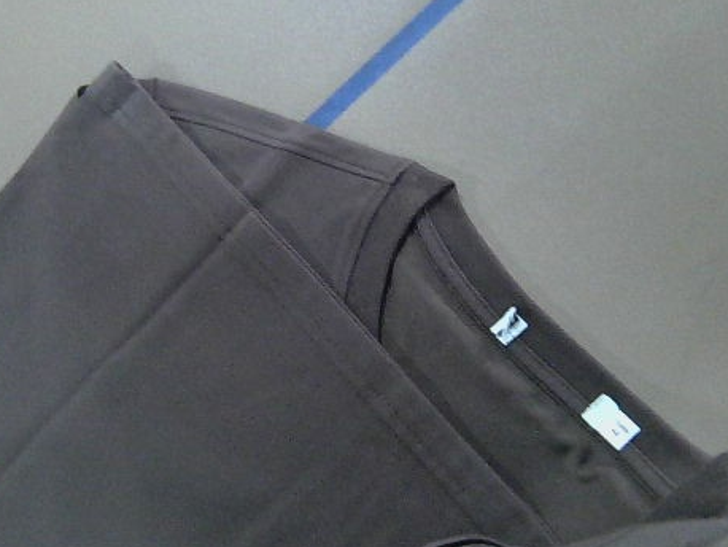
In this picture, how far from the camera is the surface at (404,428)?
31.5 centimetres
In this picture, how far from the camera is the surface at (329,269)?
33.1 centimetres
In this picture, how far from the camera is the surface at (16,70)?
38.2 centimetres
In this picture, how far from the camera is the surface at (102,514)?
34.2 centimetres
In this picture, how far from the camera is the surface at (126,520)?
33.9 centimetres
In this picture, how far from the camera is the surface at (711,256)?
30.0 centimetres
